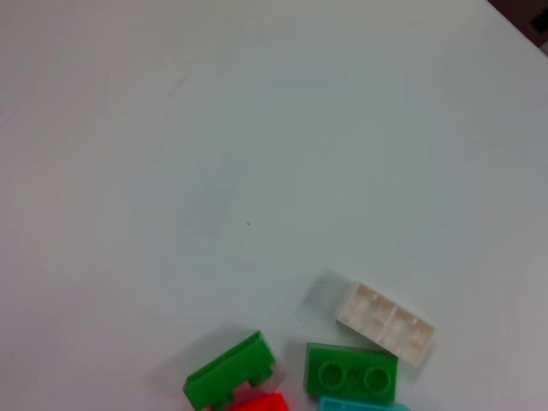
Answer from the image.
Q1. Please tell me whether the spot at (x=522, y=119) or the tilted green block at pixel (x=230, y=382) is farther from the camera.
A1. spot at (x=522, y=119)

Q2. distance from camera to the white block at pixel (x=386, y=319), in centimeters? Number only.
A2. 18.2

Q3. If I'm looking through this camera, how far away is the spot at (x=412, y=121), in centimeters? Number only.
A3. 20.1

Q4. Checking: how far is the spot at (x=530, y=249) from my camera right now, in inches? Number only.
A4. 7.8

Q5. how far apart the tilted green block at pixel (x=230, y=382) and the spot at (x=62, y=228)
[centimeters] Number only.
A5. 8.3

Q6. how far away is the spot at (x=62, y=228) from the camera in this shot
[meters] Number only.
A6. 0.193

